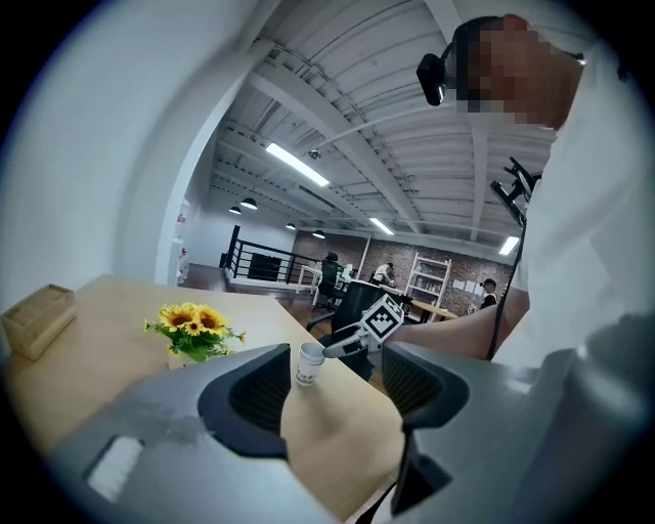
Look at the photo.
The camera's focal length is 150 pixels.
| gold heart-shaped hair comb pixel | No gold heart-shaped hair comb in this image. |
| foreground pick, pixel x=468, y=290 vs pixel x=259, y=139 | Pixel x=259, y=139. |
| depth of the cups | 1.2 ft. |
